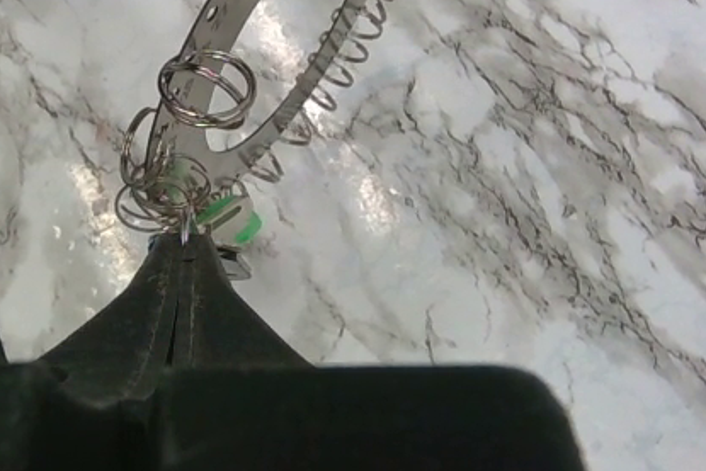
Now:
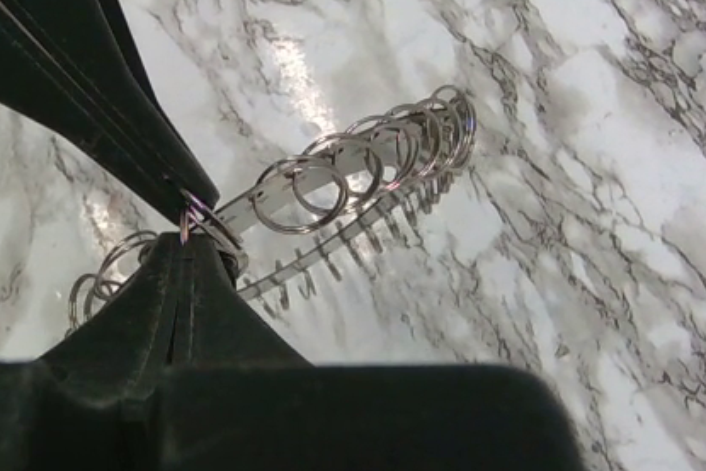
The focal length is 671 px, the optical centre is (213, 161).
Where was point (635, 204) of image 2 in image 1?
[624, 57]
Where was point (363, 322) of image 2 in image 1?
[367, 211]
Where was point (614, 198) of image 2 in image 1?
[603, 54]
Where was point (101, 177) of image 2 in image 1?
[84, 109]
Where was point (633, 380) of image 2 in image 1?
[643, 228]
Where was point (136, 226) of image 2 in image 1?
[127, 153]
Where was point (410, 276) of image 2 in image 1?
[409, 159]
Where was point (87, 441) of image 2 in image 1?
on the gripper
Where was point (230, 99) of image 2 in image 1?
hidden
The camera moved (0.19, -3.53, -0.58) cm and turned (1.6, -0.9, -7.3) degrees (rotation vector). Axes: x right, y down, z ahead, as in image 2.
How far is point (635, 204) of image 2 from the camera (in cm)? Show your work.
Match in image 1: (624, 57)
Lens distortion: small
With the camera's turn undone = (624, 57) rotated by (-1.6, 0.9, 7.3) degrees = (646, 129)
Disparity in y = 129 - 204 = -75 px
Pixels from centre = 129 - 161 = -32 px
Depth = (focal length * move down - pixels from centre * move ahead) / disparity = (671 * (-3.53) - (-32) * (-0.58)) / (-75) = (-2368.63 - 18.56) / (-75) = -2387.19 / (-75) = 31.8 cm
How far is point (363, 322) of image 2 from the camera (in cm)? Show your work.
Match in image 1: (367, 211)
Lens distortion: small
With the camera's turn undone = (367, 211) rotated by (-1.6, 0.9, 7.3) degrees = (370, 250)
Disparity in y = 250 - 322 = -72 px
Pixels from centre = 250 - 161 = 89 px
Depth = (focal length * move down - pixels from centre * move ahead) / disparity = (671 * (-3.53) - 89 * (-0.58)) / (-72) = (-2368.63 - (-51.62)) / (-72) = -2317.01 / (-72) = 32.2 cm
